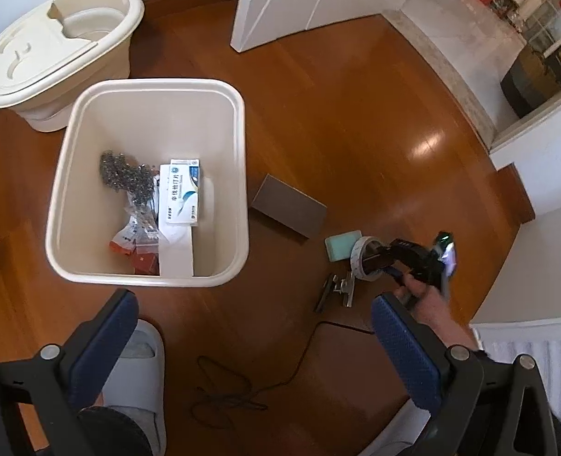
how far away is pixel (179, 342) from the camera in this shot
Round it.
18 in

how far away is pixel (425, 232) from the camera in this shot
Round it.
27 in

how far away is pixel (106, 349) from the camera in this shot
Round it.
3 in

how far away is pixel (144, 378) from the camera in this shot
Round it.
15 in

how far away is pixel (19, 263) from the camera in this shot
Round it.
15 in

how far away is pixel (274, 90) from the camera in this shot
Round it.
25 in

